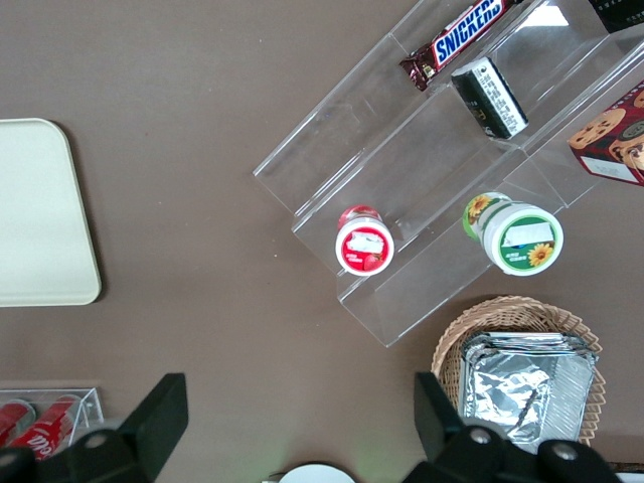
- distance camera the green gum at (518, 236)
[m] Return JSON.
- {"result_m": 0.292}
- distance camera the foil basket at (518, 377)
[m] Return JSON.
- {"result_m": 0.536}
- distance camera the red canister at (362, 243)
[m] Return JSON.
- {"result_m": 0.362}
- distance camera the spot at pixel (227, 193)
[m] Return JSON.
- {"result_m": 0.528}
